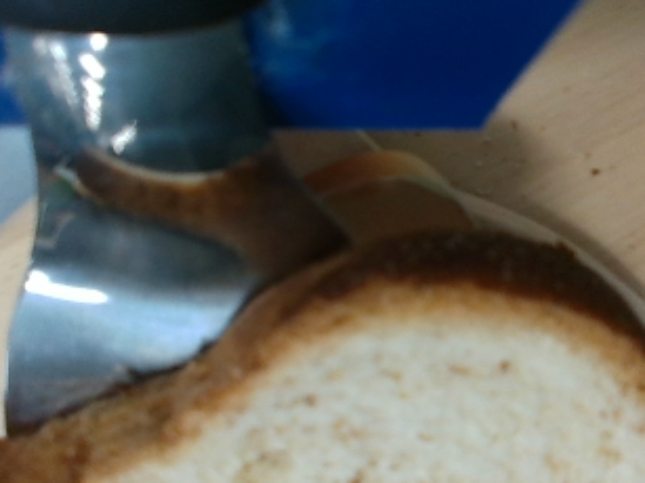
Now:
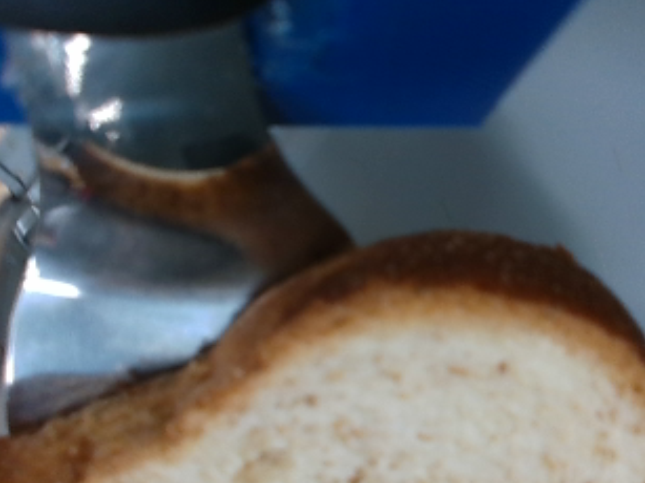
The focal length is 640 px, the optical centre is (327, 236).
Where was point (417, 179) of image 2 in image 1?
out of view
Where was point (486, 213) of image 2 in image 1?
out of view
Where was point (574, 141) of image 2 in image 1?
out of view
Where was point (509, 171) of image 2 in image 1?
out of view
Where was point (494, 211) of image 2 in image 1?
out of view
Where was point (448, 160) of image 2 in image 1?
out of view
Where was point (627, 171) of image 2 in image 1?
out of view
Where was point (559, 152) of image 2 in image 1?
out of view
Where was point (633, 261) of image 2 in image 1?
out of view
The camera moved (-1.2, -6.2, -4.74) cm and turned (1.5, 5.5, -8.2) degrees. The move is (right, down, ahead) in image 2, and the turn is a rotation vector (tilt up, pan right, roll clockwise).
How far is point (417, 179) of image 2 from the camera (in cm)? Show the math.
Match in image 1: out of view, so can't triangulate
Depth ≈ 15.4 cm
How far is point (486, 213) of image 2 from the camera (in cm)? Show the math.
Match in image 1: out of view, so can't triangulate
Depth ≈ 16.1 cm
